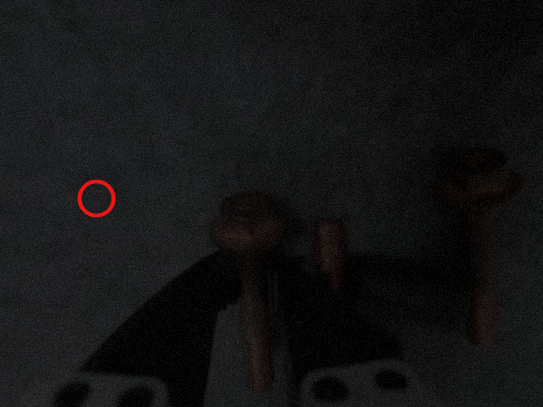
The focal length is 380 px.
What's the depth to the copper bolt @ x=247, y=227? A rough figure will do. around 10 centimeters
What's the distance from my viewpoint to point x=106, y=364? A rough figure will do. around 8 centimeters
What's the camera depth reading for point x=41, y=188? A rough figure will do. around 11 centimeters
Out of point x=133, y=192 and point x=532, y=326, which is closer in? point x=133, y=192
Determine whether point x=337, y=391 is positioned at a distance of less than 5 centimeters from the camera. no
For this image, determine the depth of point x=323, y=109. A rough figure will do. around 10 centimeters
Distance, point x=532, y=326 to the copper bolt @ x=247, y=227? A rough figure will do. around 11 centimeters
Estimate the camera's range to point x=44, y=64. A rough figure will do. around 10 centimeters
